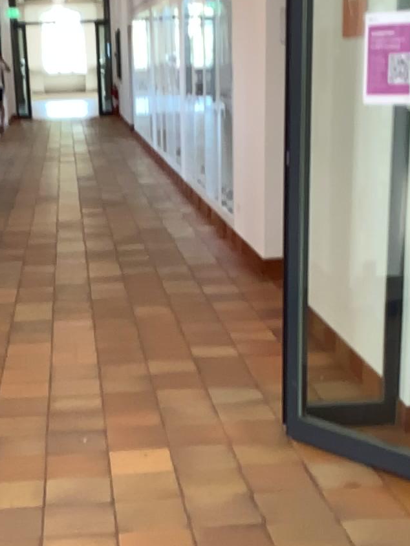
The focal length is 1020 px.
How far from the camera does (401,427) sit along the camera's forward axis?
4332 millimetres

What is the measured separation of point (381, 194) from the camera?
450 centimetres

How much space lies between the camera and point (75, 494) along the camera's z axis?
3.75 m

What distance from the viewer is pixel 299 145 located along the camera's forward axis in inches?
159

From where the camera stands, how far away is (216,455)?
413 cm

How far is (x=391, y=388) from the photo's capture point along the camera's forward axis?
4.41 m
